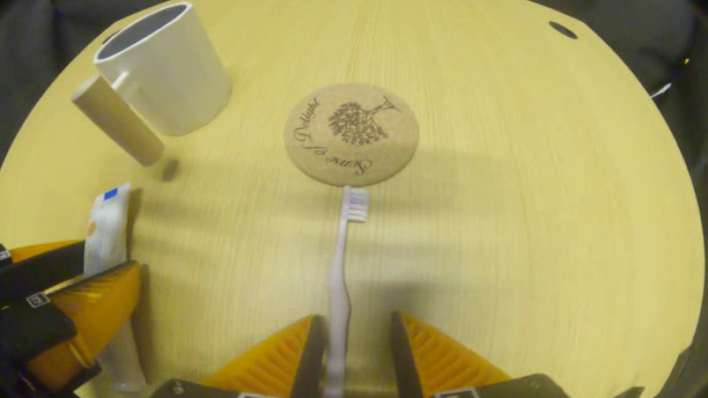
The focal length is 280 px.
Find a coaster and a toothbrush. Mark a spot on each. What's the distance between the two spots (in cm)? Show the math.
Coaster: pixel (350, 124), depth ~ 18.5 cm
Toothbrush: pixel (354, 203), depth ~ 16.8 cm
Difference across the image ~ 6.2 cm
Depth difference = 18.5 - 16.8 = 1.7 cm
Distance = sqrt(difference across the image**2 + depth difference**2) = sqrt(6.2**2 + 1.7**2) = 6.4 cm
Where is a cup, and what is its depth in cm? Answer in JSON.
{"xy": [158, 62], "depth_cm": 11.9}
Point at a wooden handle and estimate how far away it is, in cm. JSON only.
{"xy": [127, 135], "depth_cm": 11.9}
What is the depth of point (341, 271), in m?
0.15
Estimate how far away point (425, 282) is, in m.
0.15
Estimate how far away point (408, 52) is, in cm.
22.5
